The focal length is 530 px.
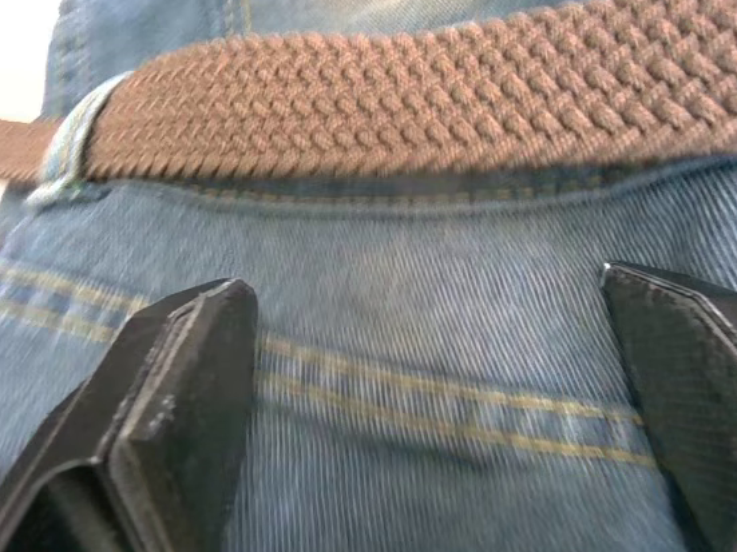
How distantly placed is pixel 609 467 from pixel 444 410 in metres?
0.027

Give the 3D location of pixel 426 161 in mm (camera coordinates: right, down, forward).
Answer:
(11, -22, 97)

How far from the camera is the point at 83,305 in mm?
114

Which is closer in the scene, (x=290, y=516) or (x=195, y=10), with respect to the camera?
(x=290, y=516)

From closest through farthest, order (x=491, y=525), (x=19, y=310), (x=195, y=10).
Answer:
(x=491, y=525) < (x=19, y=310) < (x=195, y=10)

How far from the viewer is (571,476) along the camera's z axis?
82 mm

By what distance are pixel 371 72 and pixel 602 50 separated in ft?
0.145

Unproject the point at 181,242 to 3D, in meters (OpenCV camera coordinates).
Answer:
(-0.041, -0.007, 0.117)

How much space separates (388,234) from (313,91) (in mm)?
34

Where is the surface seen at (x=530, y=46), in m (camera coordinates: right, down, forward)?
(0.030, -0.043, 0.095)

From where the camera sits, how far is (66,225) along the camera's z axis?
123mm

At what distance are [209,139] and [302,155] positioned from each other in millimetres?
24

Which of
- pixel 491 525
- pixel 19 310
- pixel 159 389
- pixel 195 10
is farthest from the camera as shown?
pixel 195 10

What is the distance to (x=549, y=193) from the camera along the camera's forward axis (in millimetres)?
99

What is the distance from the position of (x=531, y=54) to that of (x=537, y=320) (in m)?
0.050

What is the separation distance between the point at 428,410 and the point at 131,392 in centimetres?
4.7

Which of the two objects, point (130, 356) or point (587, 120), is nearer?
point (130, 356)

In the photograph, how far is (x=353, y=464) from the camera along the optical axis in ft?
0.297

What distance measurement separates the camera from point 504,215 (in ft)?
0.333

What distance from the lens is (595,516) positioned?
80 millimetres

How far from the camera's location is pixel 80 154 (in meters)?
0.127

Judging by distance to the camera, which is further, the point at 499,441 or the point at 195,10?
the point at 195,10

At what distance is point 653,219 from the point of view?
0.092 m
